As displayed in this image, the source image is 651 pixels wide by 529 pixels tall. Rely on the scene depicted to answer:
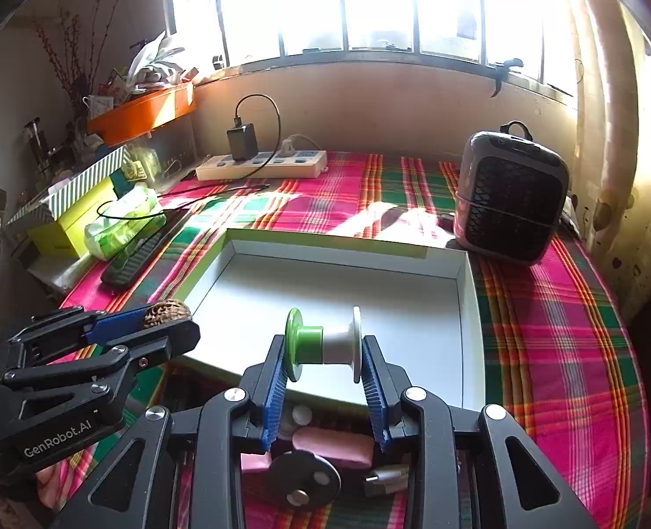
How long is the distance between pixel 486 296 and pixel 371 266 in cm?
11.8

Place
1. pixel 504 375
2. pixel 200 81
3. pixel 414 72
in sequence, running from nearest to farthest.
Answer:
pixel 504 375, pixel 414 72, pixel 200 81

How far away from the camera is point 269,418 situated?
0.232ft

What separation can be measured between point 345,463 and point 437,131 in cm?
55.9

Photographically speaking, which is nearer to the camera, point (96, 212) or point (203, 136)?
point (96, 212)

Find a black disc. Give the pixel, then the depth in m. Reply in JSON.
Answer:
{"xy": [304, 481], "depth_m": 0.112}

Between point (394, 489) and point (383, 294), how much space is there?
0.522ft

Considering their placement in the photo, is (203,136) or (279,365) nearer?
(279,365)

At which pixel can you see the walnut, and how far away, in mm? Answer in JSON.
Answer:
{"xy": [166, 313], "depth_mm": 129}

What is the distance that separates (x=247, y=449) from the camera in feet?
0.208

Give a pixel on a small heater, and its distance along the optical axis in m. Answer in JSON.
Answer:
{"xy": [510, 196], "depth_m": 0.205}

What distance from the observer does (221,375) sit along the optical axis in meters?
0.162

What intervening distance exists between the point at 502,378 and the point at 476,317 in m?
0.059

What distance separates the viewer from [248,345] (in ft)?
0.667

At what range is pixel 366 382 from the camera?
94 mm

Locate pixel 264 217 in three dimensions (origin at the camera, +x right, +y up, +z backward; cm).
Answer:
(-7.9, 6.1, -34.3)

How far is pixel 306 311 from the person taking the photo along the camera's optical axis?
22.6 cm

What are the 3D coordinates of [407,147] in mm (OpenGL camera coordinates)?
(171, 244, -507)

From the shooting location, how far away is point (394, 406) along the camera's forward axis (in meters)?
0.072

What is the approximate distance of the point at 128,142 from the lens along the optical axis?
0.411m
